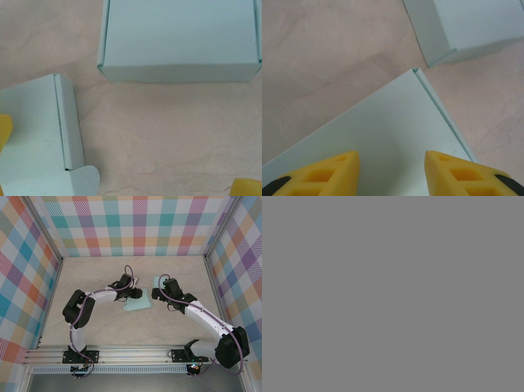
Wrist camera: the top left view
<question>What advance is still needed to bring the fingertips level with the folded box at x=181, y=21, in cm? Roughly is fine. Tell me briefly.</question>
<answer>17cm or so.</answer>
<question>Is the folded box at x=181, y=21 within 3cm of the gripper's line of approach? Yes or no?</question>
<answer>No</answer>
